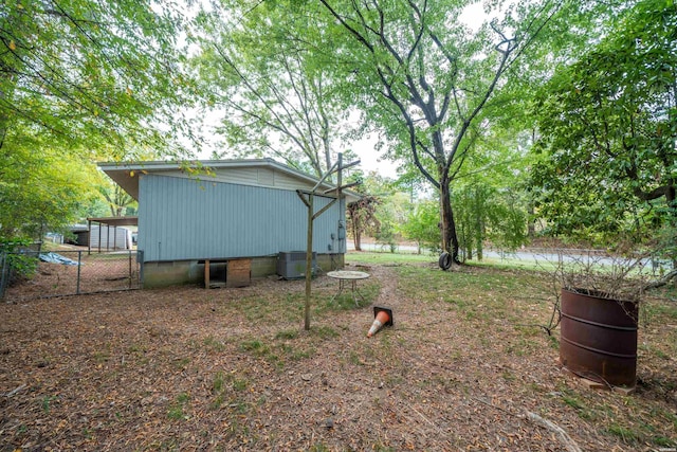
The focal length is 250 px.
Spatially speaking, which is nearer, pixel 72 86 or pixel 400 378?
pixel 400 378

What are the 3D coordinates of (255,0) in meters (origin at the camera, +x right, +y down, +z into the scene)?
(-2.97, -8.05, 8.87)

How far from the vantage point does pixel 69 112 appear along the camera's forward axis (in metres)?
4.29

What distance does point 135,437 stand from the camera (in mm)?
1757

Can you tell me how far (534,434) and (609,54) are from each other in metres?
5.01

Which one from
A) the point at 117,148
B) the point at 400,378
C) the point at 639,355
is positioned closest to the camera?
the point at 400,378

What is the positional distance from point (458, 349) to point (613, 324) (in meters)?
1.48

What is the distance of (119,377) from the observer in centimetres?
246

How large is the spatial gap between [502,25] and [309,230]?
873 centimetres

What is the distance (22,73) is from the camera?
10.9 feet

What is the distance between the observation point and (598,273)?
2.79m

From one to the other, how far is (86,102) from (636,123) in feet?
27.8

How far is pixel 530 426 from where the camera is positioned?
74.1 inches

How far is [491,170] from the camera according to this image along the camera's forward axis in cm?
1028

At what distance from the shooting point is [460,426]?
1886mm

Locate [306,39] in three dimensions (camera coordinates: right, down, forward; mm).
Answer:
(-1135, -6552, 8734)

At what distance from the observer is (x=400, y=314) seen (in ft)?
14.6

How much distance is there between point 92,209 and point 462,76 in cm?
3464

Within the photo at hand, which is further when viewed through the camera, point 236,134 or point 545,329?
point 236,134

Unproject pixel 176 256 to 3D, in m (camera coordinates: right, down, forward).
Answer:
(-4.18, 0.79, 6.39)

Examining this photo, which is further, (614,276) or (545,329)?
(545,329)

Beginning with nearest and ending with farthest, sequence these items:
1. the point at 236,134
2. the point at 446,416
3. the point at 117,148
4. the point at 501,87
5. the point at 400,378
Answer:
the point at 446,416 < the point at 400,378 < the point at 117,148 < the point at 501,87 < the point at 236,134

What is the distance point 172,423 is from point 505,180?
1257 centimetres
